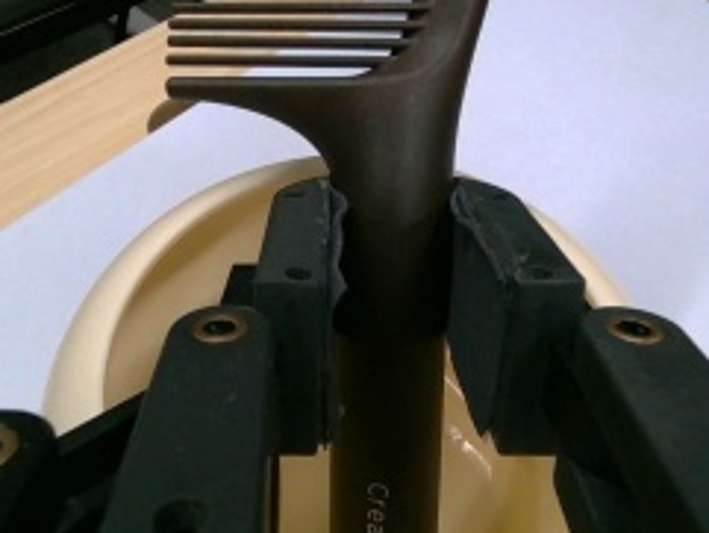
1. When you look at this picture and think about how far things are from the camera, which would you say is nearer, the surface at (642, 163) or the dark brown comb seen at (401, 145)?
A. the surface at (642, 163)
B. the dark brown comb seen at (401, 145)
B
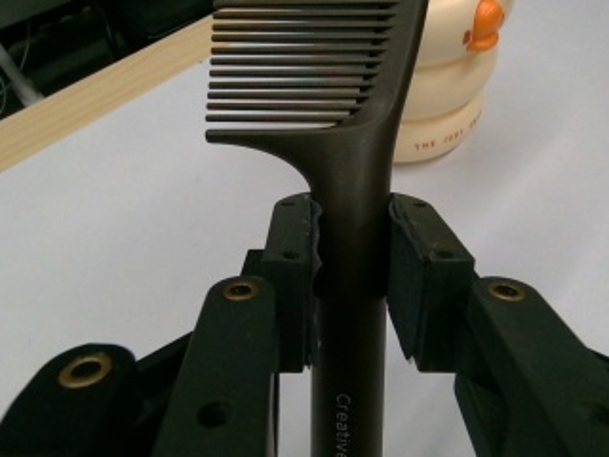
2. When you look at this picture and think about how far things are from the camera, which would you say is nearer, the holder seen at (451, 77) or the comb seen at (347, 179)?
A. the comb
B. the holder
A
